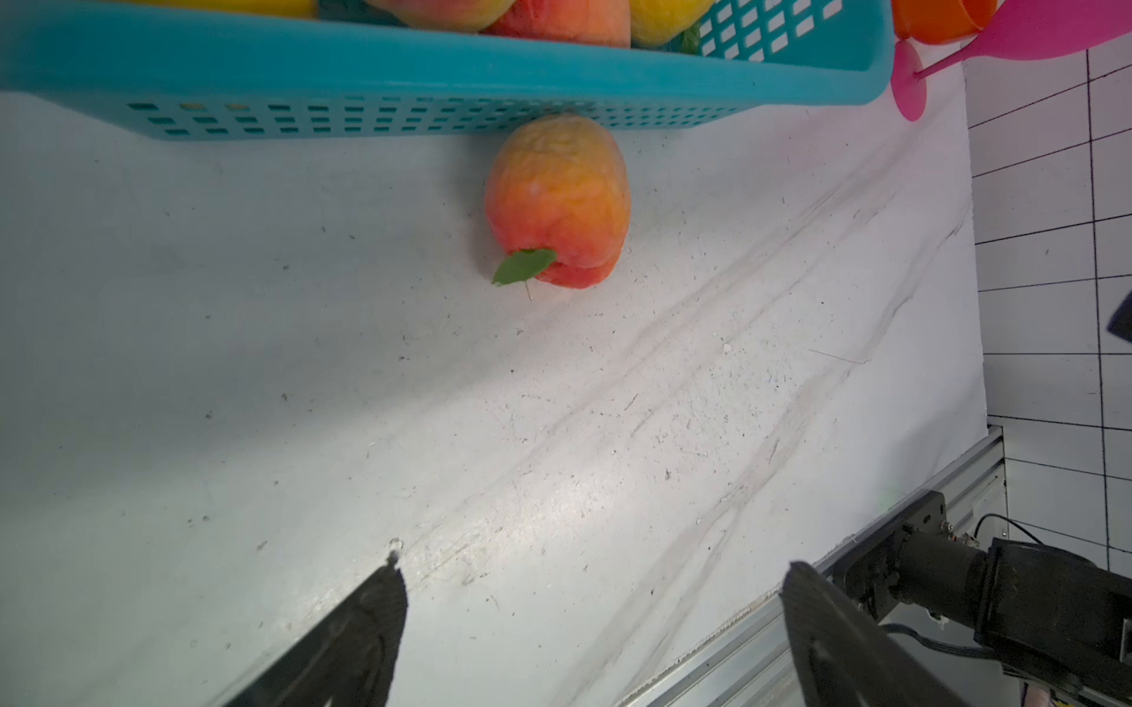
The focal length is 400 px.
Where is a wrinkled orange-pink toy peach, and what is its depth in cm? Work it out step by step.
Position in the image: (560, 202)
Endpoints: (490, 174), (629, 221)
Size in pixels = √((629 − 490)² + (221 − 174)²) = 147 px
Physical size ≈ 5.9 cm
Depth = focal length × physical size / size in pixels = 400 × 5.9 / 147 = 16.1 cm
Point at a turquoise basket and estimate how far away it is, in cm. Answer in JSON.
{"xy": [178, 75], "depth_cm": 7.1}
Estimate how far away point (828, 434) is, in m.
0.342
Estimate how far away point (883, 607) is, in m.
0.372
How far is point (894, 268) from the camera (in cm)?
39.9
